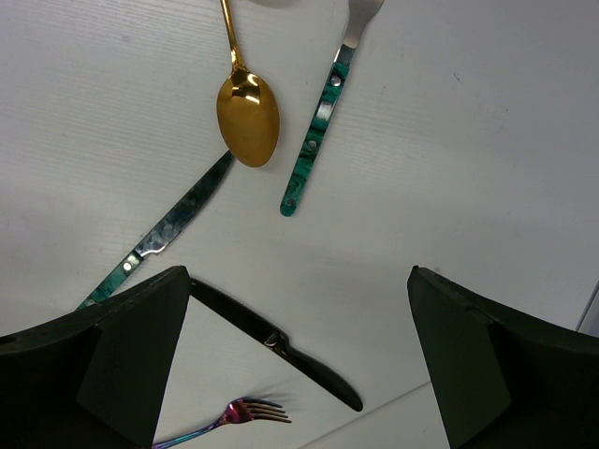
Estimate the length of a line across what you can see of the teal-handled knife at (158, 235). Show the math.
Actual size ≈ 1.8 cm
Edge pixels: (151, 228), (168, 245)
Size in pixels = √((168 - 151)² + (245 - 228)²) = 24 px
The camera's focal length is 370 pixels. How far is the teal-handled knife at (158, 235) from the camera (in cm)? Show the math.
Distance from the camera = focal length × actual size / size in pixels = 370 × 1.8 / 24 = 27.8 cm
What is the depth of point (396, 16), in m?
0.25
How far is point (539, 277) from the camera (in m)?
0.31
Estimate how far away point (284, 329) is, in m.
0.32
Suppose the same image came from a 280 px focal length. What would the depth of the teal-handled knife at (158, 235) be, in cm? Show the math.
Distance from the camera = focal length × actual size / size in pixels = 280 × 1.8 / 24 = 21.0 cm
